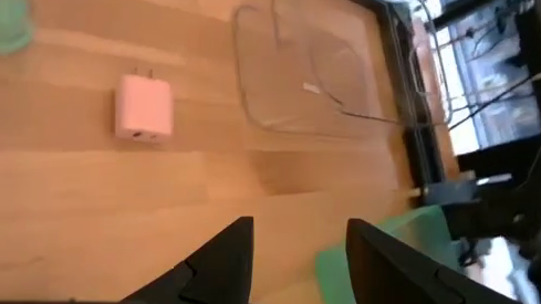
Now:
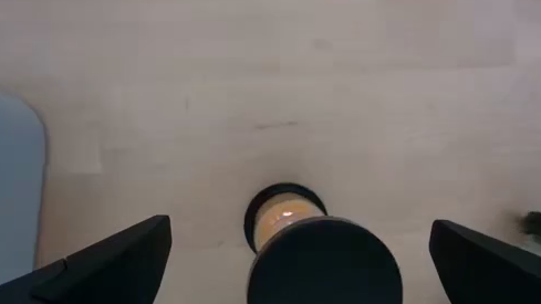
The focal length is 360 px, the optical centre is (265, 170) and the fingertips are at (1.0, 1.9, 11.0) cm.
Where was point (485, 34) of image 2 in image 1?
[187, 185]
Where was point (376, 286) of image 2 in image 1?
out of view
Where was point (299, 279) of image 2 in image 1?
out of view
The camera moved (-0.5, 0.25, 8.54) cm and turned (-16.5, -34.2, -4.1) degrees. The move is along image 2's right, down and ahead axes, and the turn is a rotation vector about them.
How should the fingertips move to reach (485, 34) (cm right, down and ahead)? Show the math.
Match in image 1: (187, 185)
Lens distortion: small
Corrected for the turn = (187, 185) rotated by (16.5, 34.2, 4.1) degrees = (416, 76)
Parallax in x = 416 - 485 = -69 px
Pixels from centre = 416 - 265 = 151 px
Depth = (focal length · move right - pixels from centre · move ahead) / parallax = (360 · (-0.5) - 151 · 8.54) / (-69) = (-180 - 1289.54) / (-69) = -1469.54 / (-69) = 21.3 cm
Right of the camera ≈ 13.2 cm
Down from the camera ≈ -8.2 cm
Offset = (right, down, depth) - fingertips = (13.2, -8.2, 21.3) - (1.0, 1.9, 11.0) = (12.2, -10.1, 10.3) cm
Is that point where the fingertips would close? no
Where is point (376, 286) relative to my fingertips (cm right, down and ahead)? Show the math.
Match in image 1: out of view, so can't triangulate
Depth ≈ 10.8 cm
Right of the camera = (x - centre x) · depth / focal length = (376 - 265) · 10.8 / 360 = 3.3 cm
Down from the camera = (y - centre y) · depth / focal length = (286 - 170) · 10.8 / 360 = 3.5 cm
Offset = (right, down, depth) - fingertips = (3.3, 3.5, 10.8) - (1.0, 1.9, 11.0) = (2.3, 1.6, -0.2) cm
Is that point where the fingertips would close? maybe
